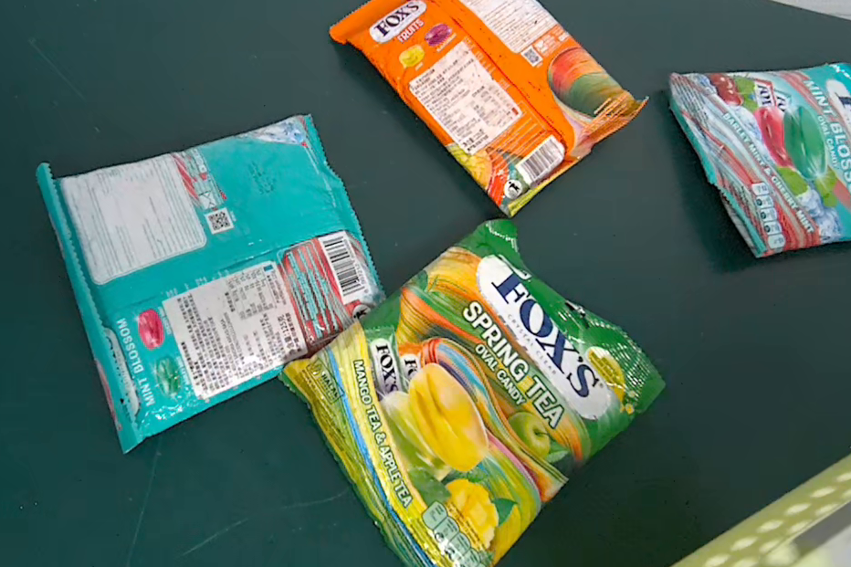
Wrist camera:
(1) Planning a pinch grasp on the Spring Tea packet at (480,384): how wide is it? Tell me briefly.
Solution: roughly 6.0 in
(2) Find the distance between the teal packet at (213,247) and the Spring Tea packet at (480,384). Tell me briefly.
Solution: Somewhere around 5.9 in.
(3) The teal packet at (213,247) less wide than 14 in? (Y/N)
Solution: Y.
